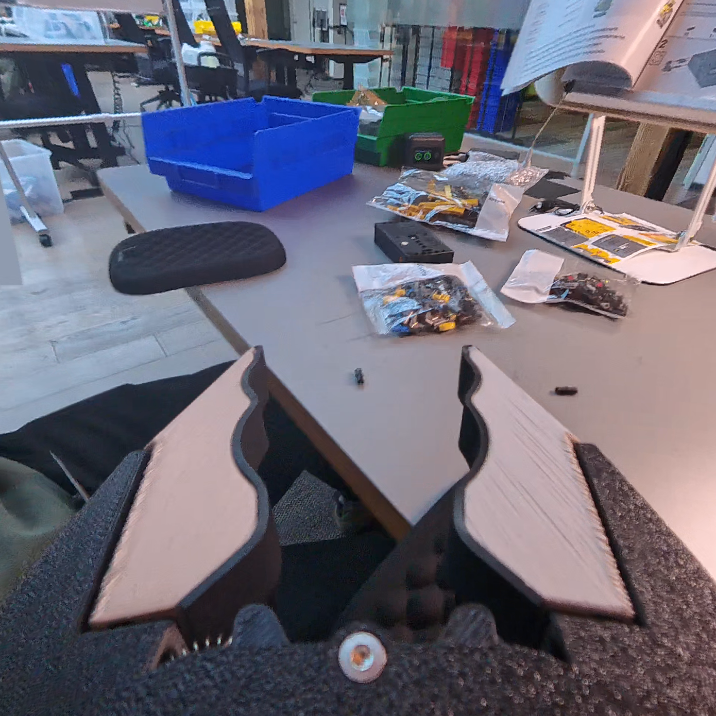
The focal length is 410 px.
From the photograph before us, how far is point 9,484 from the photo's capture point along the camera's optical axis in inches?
12.54

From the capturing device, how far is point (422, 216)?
58.4cm

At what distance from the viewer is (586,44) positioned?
444 millimetres

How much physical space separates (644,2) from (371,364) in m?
0.446

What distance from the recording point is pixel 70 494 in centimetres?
34.5

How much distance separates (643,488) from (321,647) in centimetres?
26.6

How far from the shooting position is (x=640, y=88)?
45.8 centimetres

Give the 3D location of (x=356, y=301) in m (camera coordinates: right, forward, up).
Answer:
(-0.001, 0.422, 0.054)

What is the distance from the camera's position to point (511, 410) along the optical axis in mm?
101

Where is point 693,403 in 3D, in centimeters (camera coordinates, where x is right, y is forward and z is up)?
(25.6, 30.9, -3.6)

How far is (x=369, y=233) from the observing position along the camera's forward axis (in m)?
0.572

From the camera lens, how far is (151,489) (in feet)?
0.260

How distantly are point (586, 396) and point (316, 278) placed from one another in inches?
11.37

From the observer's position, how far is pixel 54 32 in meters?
2.531

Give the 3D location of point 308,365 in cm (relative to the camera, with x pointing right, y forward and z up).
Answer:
(-3.9, 33.7, -0.9)

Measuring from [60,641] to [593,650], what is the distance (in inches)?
2.87
